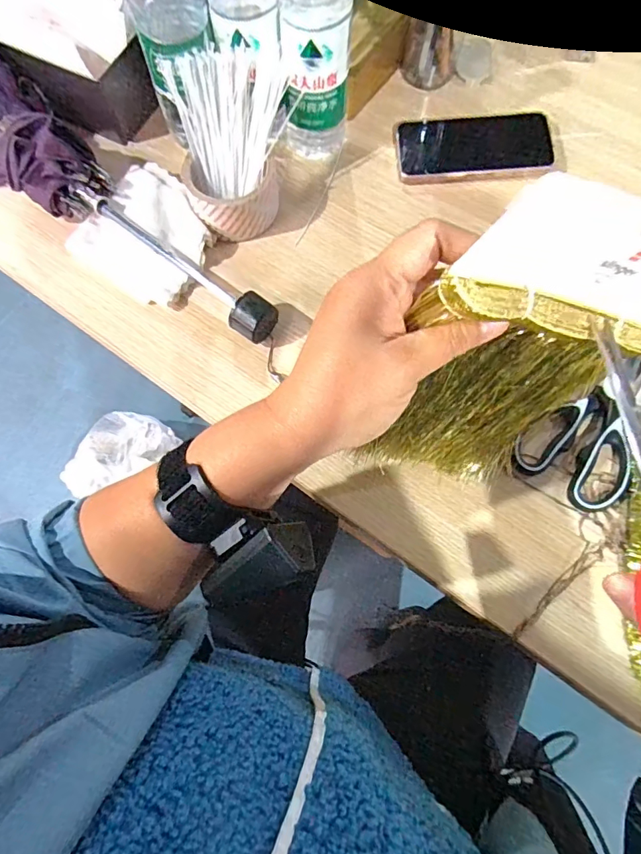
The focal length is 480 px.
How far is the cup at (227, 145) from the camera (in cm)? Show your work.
Edges: (228, 50), (232, 242)
Real size ≈ 18.3 cm
Apparent size = sqrt((232 - 228)^2 + (242 - 50)^2) = 192 px
Distance from the camera = focal length * real size / apparent size = 480 * 18.3 / 192 = 45.8 cm
